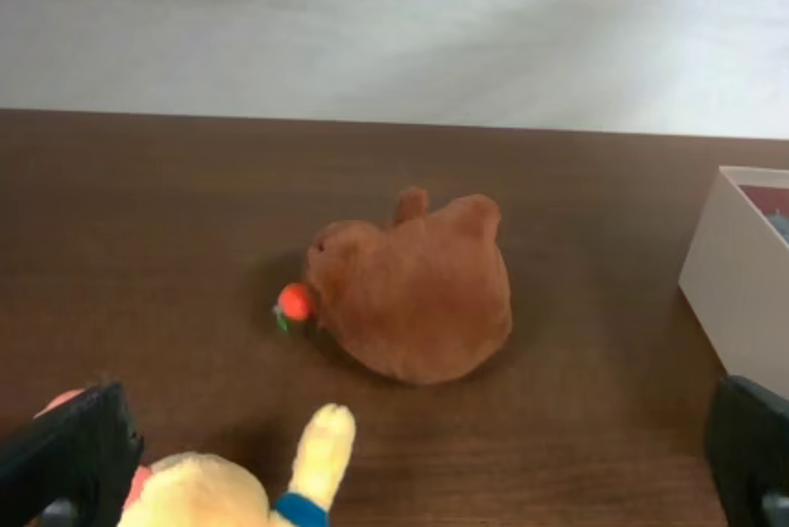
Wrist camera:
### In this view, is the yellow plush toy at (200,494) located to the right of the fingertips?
No

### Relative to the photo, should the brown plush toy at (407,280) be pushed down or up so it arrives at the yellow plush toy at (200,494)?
Down

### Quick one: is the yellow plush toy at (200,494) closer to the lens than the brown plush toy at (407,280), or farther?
Closer

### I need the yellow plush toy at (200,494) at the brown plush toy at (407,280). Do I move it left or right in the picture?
Right

